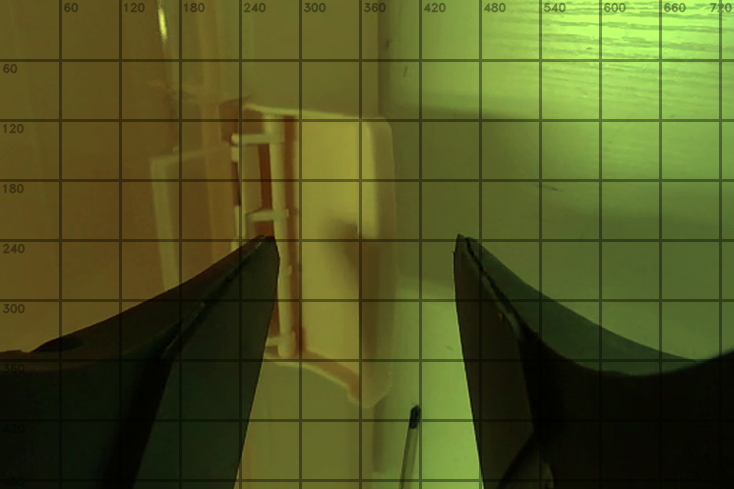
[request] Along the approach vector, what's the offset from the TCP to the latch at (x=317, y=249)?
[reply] Roughly 0.8 cm
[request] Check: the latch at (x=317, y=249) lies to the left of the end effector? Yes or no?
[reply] Yes
